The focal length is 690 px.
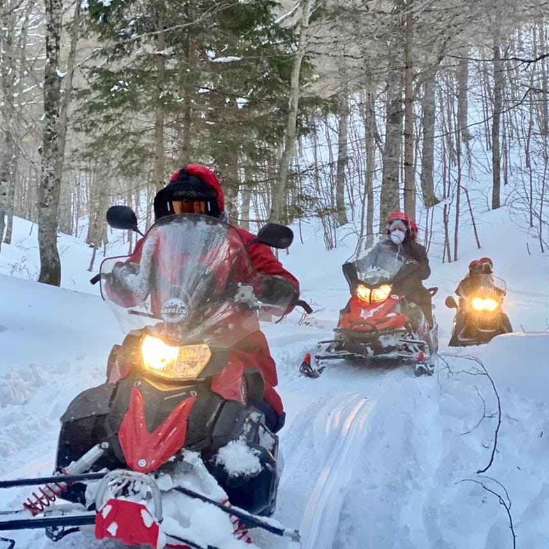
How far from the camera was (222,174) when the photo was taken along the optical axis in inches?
565

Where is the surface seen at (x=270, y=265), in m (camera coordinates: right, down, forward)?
(-0.02, -0.05, 3.93)

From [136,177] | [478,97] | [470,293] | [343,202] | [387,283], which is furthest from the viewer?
[343,202]

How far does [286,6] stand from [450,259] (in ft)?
31.4

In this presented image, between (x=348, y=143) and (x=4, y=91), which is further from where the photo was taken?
(x=348, y=143)

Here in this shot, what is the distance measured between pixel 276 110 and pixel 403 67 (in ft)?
9.26

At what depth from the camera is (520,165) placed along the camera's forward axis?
30396 mm

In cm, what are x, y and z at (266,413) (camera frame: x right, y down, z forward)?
(-4, 75, 373)

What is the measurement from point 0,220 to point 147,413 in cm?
1632

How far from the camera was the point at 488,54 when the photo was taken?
86.0 ft

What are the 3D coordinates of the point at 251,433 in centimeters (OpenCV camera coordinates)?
(-10, 73, 319)

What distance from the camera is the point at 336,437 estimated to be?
16.9ft

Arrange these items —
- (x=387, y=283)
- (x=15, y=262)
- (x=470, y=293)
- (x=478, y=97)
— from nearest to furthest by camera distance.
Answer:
(x=387, y=283)
(x=470, y=293)
(x=478, y=97)
(x=15, y=262)

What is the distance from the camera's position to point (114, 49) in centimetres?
1345

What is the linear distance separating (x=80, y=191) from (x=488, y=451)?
53562 mm

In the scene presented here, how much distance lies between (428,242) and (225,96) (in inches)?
374

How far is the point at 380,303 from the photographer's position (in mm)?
8131

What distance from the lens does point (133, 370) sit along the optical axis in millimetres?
3174

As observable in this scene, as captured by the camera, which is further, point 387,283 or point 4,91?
point 4,91

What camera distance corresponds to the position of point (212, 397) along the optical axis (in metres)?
3.08

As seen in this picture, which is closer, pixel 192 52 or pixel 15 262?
pixel 192 52

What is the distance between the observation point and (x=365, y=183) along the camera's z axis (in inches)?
1031

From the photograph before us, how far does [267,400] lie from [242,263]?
2.56ft
